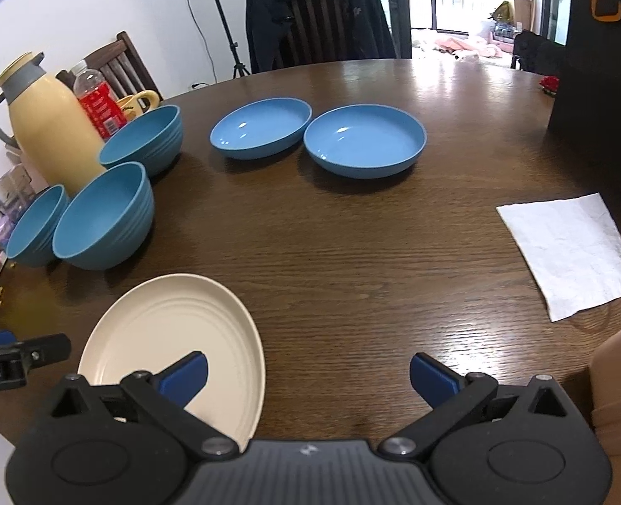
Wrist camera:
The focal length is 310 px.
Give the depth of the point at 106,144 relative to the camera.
About 0.409 metres from the camera.
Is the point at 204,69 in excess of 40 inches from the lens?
yes
